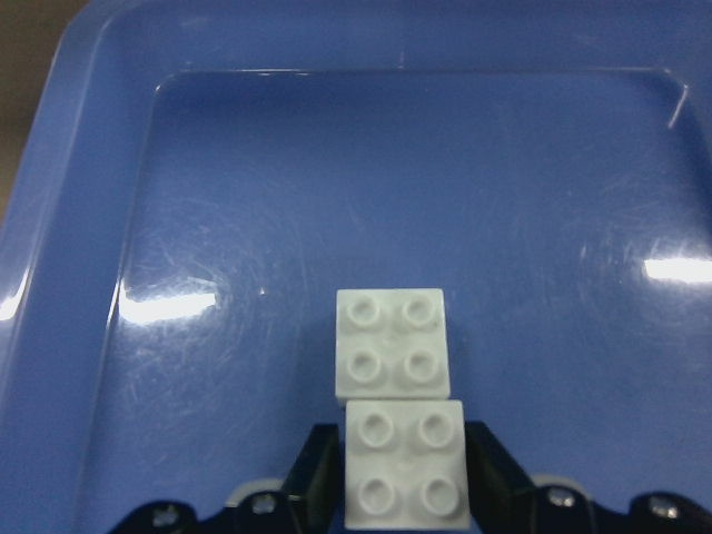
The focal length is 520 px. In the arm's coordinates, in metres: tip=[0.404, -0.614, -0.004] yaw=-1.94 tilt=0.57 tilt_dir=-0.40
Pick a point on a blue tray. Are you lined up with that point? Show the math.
Blue tray: pixel (236, 161)
Going straight down, the gripper lands at: (396, 453)
Offset right in the image: about -0.057 m
Offset up in the image: about 0.105 m
Image right, in the arm's axes = (cos(yaw), sin(yaw)) = (cos(-1.94), sin(-1.94)) = (-0.361, -0.933)
Image up, in the arm's axes = (-sin(yaw), cos(yaw)) = (0.933, -0.361)
Move = offset right * image right + offset up * image up = -0.057 * (-0.361, -0.933) + 0.105 * (0.933, -0.361) = (0.119, 0.015) m
Goal = tip + move = (0.404, -0.614) + (0.119, 0.015) = (0.523, -0.599) m
Length of the move = sqrt(0.119^2 + 0.015^2) = 0.120 m
Lined up (within 0.02 m)? 0.120 >= 0.02, so no
